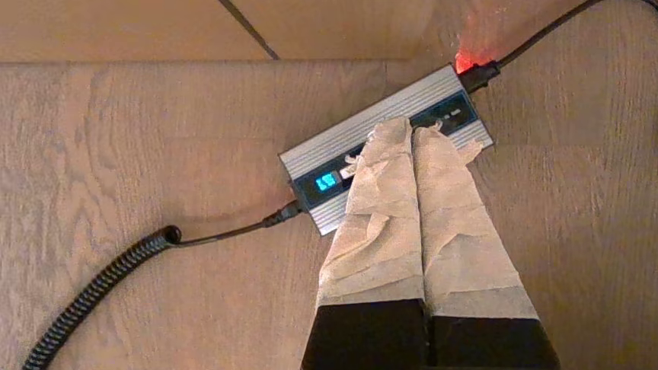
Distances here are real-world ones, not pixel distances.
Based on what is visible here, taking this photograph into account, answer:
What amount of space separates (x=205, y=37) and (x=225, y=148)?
0.541 ft

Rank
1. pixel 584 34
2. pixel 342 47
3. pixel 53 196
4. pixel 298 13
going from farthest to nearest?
pixel 53 196 > pixel 584 34 > pixel 342 47 > pixel 298 13

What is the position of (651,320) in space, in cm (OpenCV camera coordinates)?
(38.9, 16.4, 58.0)

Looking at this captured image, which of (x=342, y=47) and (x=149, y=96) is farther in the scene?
(x=149, y=96)

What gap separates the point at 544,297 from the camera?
589mm

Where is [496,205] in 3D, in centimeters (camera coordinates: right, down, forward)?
(20.2, 2.5, 58.6)

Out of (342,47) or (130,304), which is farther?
(130,304)

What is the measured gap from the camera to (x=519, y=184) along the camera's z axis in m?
0.583

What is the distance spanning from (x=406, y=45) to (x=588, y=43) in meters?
0.244

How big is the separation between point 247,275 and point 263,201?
92mm

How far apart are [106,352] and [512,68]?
0.599 meters

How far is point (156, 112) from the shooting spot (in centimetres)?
60.7

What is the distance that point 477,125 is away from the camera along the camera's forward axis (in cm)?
52.9

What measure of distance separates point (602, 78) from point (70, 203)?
0.660m

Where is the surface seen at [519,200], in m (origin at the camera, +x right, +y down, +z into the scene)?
(0.229, 0.018, 0.584)

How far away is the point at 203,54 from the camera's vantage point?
1.801 ft

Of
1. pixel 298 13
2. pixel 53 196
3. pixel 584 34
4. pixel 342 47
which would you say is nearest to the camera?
pixel 298 13

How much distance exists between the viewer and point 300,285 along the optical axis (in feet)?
1.991

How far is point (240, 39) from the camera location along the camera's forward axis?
1.558 feet

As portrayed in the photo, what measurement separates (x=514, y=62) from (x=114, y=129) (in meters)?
0.489

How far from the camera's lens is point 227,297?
614 mm

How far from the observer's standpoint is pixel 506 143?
1.906ft
